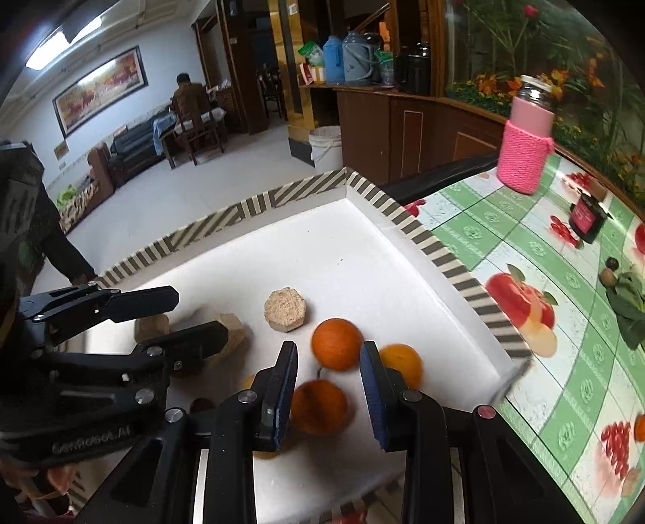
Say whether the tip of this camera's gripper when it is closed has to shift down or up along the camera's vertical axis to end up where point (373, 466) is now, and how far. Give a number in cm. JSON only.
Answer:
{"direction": "down", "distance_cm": 6.3}

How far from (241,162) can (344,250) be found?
8.525 ft

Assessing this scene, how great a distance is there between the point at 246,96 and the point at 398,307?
372.4cm

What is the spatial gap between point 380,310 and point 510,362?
0.10 m

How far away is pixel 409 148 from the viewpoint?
1179mm

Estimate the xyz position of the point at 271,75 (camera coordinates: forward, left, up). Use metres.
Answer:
(2.840, 0.850, 3.370)

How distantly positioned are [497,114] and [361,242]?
1.17m

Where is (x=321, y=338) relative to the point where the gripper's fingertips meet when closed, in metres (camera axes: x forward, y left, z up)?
(0.004, 0.003, 0.008)

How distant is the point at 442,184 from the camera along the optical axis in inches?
10.79

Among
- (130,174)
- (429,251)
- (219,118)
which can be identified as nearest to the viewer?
(429,251)

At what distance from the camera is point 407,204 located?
25.4cm

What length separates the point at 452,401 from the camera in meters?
0.13

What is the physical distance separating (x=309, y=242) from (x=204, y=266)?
96 mm

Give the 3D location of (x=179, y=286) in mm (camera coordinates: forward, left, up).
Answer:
(191, 127, 0)

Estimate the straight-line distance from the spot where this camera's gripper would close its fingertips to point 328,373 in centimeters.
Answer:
2.4

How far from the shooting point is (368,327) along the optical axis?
16.3cm

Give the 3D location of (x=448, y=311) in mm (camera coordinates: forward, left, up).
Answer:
(162, -88, -18)

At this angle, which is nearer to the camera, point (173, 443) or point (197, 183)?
point (173, 443)

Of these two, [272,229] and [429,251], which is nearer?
[429,251]

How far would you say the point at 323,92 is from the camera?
1449 mm

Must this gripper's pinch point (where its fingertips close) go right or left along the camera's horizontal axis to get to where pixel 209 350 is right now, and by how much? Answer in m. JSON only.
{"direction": "left", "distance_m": 0.062}

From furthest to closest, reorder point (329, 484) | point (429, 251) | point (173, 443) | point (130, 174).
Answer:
point (130, 174) → point (429, 251) → point (329, 484) → point (173, 443)

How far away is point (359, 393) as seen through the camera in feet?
0.45

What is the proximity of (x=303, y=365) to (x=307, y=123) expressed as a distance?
2076 millimetres

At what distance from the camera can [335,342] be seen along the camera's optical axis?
0.426ft

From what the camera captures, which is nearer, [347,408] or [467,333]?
[347,408]

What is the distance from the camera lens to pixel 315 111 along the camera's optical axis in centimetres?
156.7
